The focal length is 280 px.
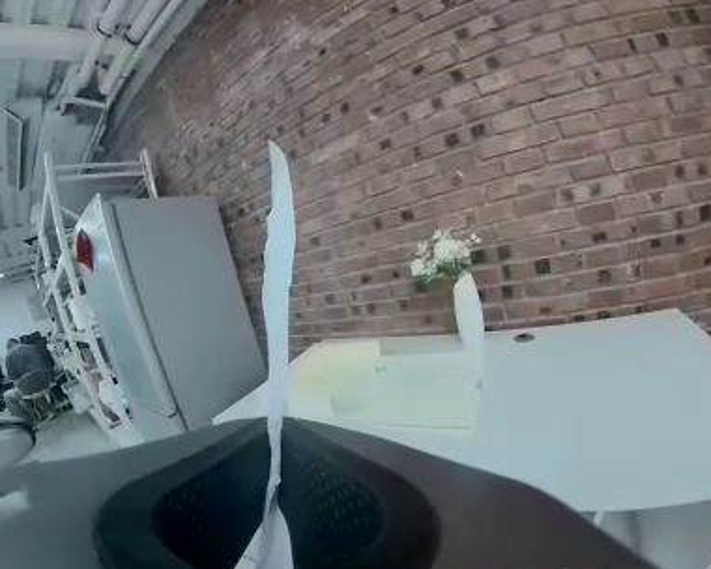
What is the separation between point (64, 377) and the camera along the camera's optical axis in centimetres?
217.5

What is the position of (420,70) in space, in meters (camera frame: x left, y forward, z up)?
(-0.231, 0.782, 0.656)

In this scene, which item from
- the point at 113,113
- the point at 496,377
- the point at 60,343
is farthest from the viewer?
the point at 60,343

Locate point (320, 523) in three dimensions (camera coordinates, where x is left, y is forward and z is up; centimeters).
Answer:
(0.7, 7.7, -7.9)

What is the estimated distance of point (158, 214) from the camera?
0.896 m

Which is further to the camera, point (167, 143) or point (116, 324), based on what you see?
point (167, 143)

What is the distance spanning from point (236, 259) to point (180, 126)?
0.848m

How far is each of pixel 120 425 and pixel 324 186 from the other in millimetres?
2301

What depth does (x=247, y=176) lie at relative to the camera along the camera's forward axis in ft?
3.774

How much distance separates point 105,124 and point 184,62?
1.023 m

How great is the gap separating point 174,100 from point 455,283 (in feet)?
5.558

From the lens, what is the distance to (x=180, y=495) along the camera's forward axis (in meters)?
0.052

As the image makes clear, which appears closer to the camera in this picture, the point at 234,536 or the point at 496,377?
the point at 234,536

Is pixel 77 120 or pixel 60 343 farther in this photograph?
pixel 60 343

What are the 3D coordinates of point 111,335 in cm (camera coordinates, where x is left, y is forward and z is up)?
(101.8, 90.3, -22.5)

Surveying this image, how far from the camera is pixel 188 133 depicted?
4.066ft

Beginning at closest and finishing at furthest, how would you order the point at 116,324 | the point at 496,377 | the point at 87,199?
the point at 496,377
the point at 116,324
the point at 87,199

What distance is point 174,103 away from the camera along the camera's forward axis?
1.226 metres

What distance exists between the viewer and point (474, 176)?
0.818 m

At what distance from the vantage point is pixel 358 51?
82.9 centimetres

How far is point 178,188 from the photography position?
1.375 metres

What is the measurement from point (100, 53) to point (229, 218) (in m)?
1.266

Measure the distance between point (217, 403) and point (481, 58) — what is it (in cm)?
152.1
